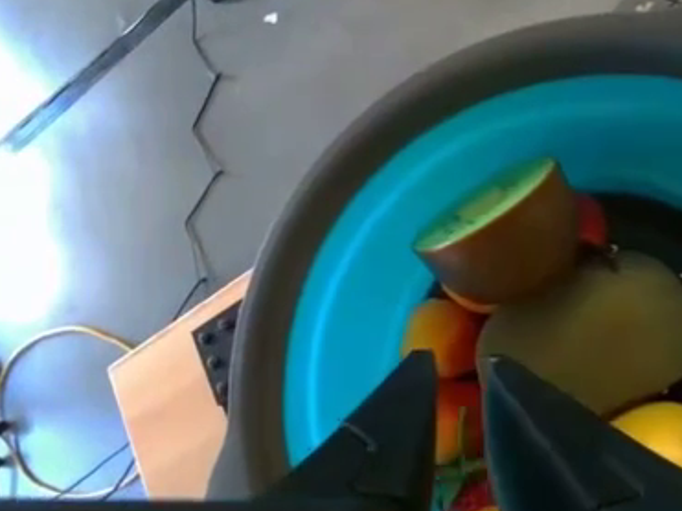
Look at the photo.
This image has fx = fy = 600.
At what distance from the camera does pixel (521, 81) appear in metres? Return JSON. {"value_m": 0.17}
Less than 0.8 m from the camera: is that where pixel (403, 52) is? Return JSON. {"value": false}
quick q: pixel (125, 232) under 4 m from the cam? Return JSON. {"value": true}
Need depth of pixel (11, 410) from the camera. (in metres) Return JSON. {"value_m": 1.88}
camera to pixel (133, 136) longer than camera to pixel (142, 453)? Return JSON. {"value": true}
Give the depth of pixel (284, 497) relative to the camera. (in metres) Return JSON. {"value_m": 0.06}
